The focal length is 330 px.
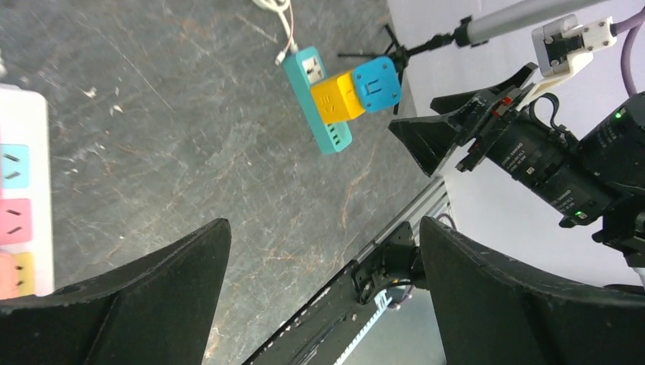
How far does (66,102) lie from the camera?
29.8cm

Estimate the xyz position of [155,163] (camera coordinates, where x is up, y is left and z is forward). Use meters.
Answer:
(0.022, 0.185, 0.351)

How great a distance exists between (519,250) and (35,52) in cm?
92.1

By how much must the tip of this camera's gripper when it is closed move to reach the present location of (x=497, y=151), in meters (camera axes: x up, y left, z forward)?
(0.050, -0.169, 0.172)

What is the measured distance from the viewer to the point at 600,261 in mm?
691

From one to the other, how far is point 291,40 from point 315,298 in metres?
0.390

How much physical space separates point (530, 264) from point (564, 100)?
0.394m

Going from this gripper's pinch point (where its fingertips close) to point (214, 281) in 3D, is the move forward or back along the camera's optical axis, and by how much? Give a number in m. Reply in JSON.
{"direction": "back", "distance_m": 0.023}

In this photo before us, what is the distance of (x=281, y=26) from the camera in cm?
48.3

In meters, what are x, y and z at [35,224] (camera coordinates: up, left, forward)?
(-0.032, 0.231, 0.257)

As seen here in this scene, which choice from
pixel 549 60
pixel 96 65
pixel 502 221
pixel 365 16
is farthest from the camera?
pixel 502 221

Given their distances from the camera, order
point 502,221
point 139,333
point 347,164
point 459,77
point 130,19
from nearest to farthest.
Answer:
point 139,333, point 130,19, point 347,164, point 459,77, point 502,221

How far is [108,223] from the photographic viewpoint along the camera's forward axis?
317 mm

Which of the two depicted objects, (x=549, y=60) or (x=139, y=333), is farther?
(x=549, y=60)

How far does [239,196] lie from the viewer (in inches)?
16.54

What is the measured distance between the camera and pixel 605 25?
22.8 cm

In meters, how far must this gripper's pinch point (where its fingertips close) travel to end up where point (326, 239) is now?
0.387

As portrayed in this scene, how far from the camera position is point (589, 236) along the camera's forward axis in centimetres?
68.5

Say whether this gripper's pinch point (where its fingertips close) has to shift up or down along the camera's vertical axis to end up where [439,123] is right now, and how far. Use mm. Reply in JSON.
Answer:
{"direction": "up", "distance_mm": 77}

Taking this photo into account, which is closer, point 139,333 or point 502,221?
point 139,333

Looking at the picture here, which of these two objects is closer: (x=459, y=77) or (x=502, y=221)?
(x=459, y=77)

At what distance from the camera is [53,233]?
28.7cm

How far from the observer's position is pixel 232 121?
0.418 metres

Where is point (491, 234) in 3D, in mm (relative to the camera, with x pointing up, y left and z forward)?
(-128, -410, 819)

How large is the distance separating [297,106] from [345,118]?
86 mm

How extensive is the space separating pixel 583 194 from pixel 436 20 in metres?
0.536

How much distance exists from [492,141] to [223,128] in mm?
305
